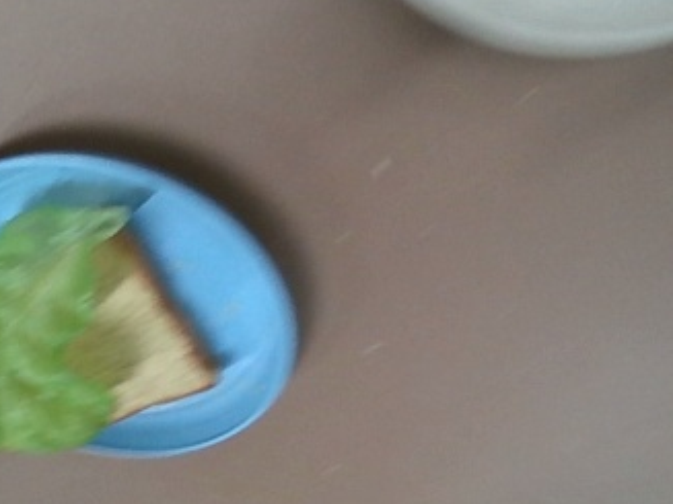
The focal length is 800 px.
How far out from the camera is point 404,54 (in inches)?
12.63

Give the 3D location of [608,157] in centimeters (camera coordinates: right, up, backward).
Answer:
(11.1, 3.8, -34.6)

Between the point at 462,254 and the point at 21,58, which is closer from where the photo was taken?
the point at 21,58

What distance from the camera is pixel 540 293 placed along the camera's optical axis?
0.394 metres

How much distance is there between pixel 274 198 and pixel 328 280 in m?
0.055

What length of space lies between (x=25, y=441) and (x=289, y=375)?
0.481 feet

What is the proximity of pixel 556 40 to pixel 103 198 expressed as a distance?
0.193m

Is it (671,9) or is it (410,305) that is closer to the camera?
(671,9)

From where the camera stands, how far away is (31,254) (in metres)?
0.344

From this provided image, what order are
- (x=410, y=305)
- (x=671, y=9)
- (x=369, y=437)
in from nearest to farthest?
(x=671, y=9) → (x=410, y=305) → (x=369, y=437)

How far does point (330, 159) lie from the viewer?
352 mm

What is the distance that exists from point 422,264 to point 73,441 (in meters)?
0.205

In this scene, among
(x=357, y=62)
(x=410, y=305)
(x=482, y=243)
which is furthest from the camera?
(x=410, y=305)

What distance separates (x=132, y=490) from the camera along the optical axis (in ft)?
1.725

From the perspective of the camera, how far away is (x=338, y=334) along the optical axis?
41.9 cm

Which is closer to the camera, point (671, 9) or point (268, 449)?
point (671, 9)

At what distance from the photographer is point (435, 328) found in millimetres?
412

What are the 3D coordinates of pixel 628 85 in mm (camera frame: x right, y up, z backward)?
(112, 64, -325)

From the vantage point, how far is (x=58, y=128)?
34.9cm

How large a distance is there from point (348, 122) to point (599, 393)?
0.692 ft

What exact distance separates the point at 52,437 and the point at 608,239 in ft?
0.950

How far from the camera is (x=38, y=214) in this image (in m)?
0.342

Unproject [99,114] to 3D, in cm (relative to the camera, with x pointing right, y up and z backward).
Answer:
(-10.3, 6.0, -34.3)
